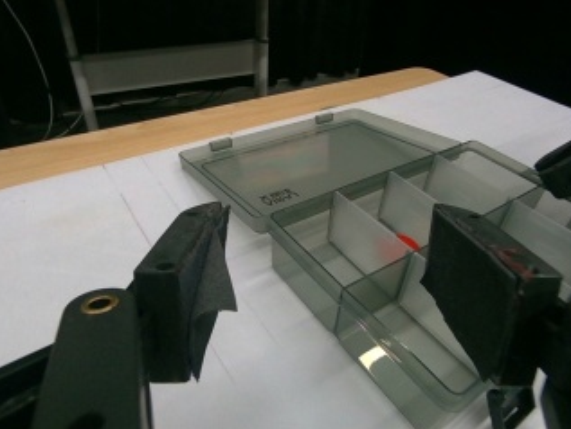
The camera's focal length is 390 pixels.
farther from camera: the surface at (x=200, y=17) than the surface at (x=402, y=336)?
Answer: Yes.
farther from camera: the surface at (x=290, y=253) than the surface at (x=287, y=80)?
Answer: No.
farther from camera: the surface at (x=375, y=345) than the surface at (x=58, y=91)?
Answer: No.
